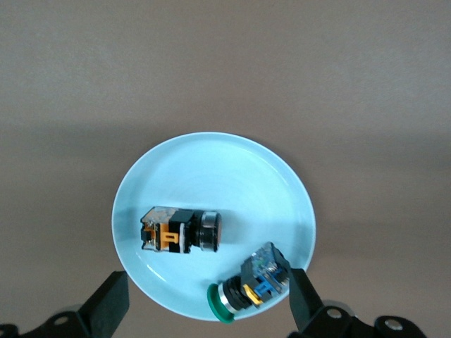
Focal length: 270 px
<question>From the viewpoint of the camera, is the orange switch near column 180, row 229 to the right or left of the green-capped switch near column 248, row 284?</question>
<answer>Left.</answer>
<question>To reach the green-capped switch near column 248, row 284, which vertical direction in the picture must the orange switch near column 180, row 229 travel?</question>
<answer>Down.</answer>
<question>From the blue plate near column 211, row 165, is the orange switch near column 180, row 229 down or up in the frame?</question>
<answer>Down.</answer>
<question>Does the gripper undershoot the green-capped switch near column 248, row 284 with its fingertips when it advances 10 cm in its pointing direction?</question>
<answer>No.</answer>
